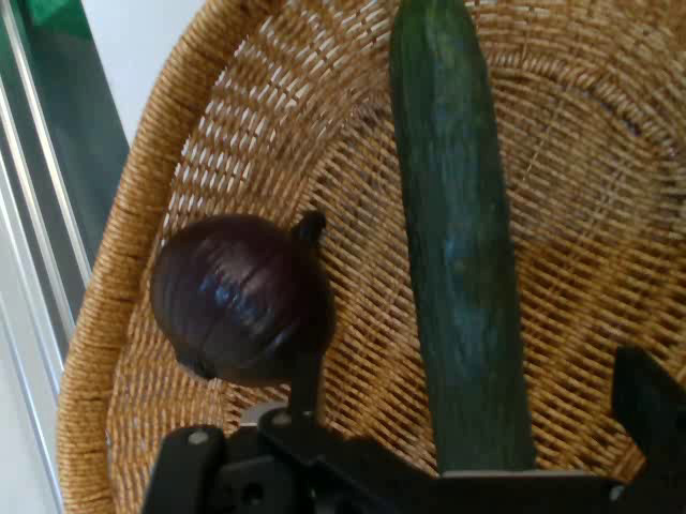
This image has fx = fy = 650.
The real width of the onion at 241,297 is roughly 7.4 cm.
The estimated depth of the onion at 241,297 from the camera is 24.9 cm.
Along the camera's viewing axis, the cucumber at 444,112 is 23.4 cm out.
